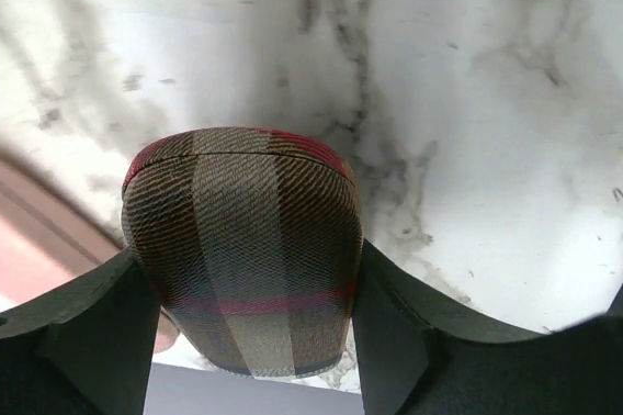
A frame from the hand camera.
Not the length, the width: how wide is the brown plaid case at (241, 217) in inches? 2.2
